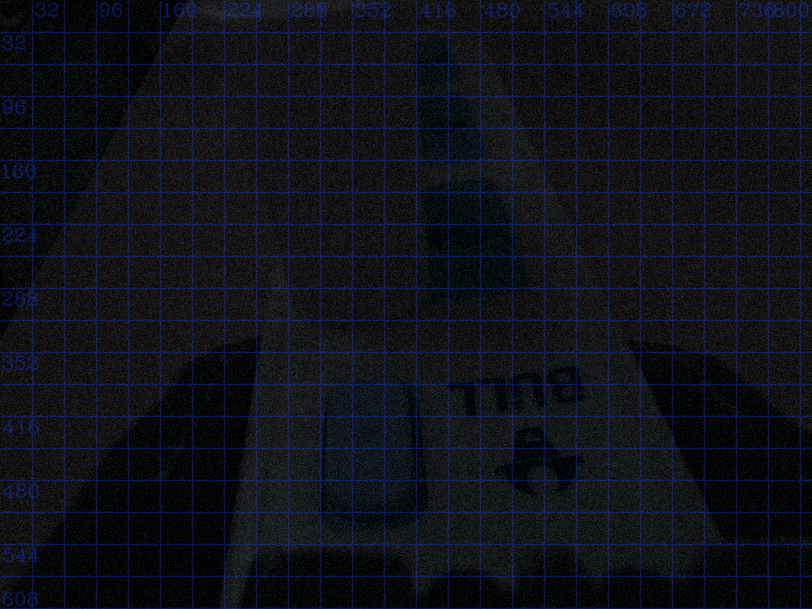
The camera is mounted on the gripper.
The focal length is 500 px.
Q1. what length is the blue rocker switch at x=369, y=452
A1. 0.018m

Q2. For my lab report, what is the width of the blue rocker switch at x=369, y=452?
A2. 0.011m

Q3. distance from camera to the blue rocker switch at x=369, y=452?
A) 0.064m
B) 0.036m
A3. A

